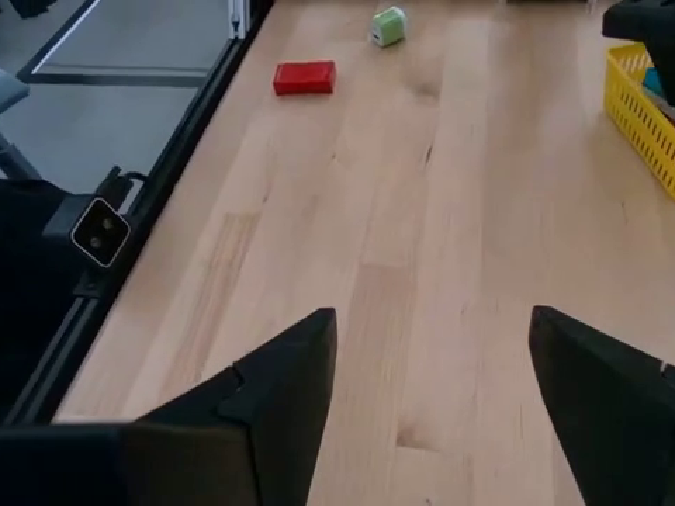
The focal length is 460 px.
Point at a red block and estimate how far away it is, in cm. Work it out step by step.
Position in the image: (303, 78)
Edge pixels: (274, 79), (333, 76)
Span in pixels = sqrt((333 - 274)^2 + (79 - 76)^2) = 59 px
Real span ≈ 6.2 cm
Distance = focal length * real span / span in pixels = 460 * 6.2 / 59 = 48.3 cm
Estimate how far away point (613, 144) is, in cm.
41.1
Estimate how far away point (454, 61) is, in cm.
49.7
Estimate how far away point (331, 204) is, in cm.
39.4
